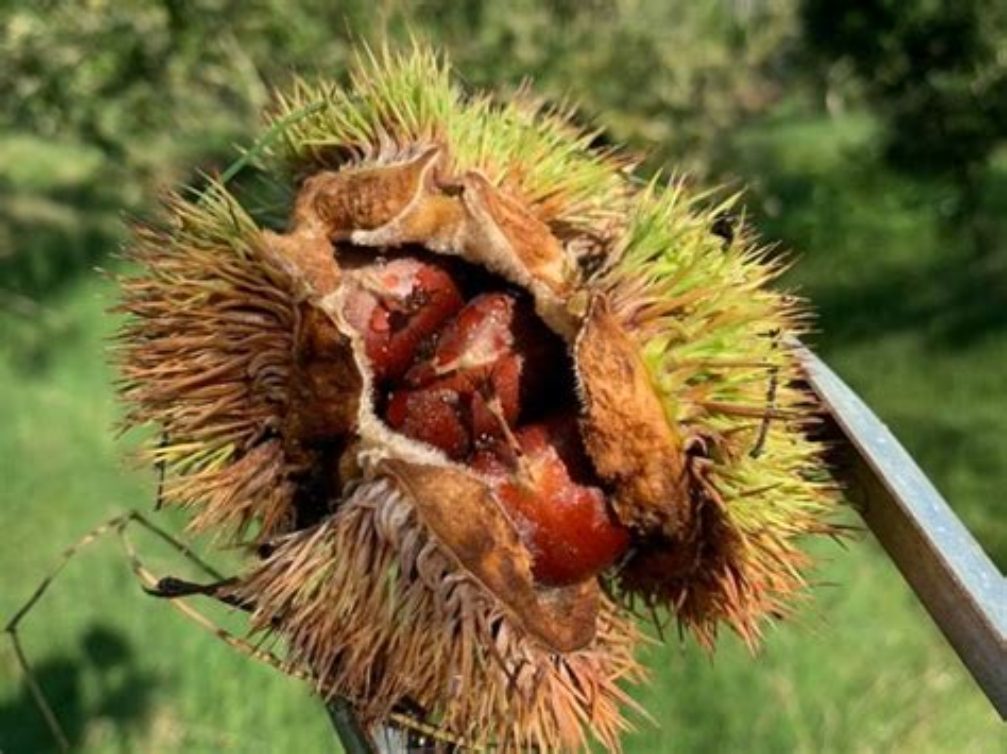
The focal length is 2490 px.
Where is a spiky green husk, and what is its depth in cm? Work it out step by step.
Pixel: (727, 404)
Edges: (680, 183), (757, 638)
Span in the image = √((757 - 680)² + (638 - 183)²) = 461 px
True span ≈ 5.8 cm
Distance = focal length × true span / span in the image = 2490 × 5.8 / 461 = 31.3 cm
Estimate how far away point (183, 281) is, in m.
0.321
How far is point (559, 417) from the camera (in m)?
0.310
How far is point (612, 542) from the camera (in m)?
0.306
